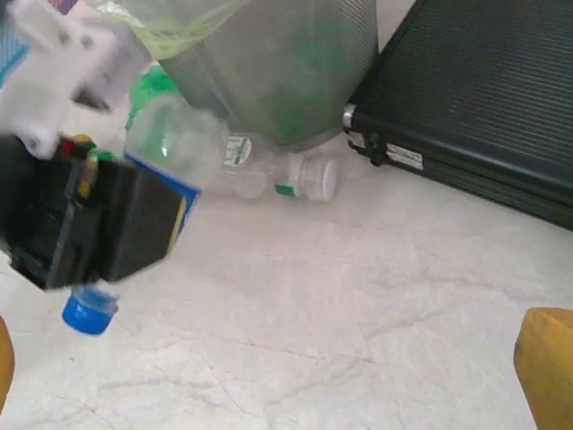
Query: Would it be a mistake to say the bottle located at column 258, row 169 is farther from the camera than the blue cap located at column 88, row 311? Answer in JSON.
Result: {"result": "no"}
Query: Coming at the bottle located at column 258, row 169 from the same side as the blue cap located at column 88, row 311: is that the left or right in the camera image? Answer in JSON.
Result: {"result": "left"}
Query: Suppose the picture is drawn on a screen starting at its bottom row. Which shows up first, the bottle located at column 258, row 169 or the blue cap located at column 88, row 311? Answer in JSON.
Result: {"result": "the blue cap"}
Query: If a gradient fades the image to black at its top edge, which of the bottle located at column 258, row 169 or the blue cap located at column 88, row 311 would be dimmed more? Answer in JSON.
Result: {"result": "the bottle"}
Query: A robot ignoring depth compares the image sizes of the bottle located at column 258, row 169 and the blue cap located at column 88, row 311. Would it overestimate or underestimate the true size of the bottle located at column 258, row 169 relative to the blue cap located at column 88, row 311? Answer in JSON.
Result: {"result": "underestimate"}
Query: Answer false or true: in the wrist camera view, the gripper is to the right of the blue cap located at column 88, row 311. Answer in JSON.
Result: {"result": "true"}
